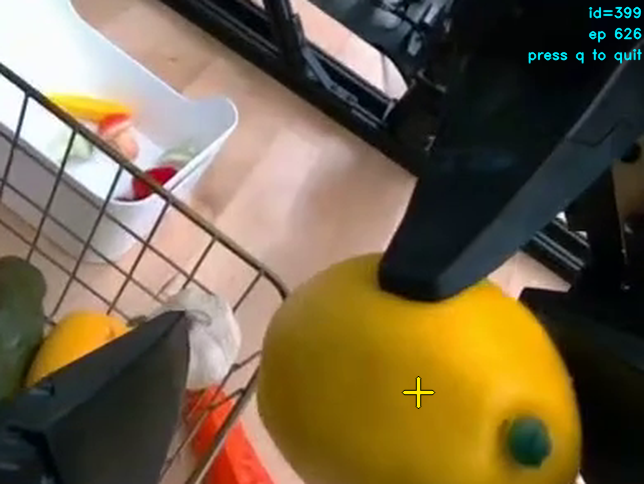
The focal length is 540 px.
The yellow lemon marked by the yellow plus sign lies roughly 3.0 cm from the fingertips.
